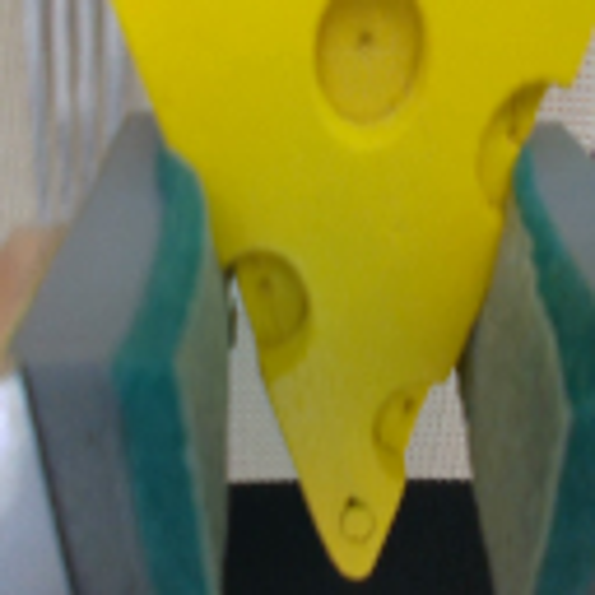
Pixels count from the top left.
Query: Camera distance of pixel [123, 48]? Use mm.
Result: 144 mm
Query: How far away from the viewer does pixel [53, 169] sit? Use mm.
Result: 155 mm
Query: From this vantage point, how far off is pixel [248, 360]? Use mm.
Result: 171 mm
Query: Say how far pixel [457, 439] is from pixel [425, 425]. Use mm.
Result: 10 mm
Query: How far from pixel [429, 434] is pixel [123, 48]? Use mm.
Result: 121 mm
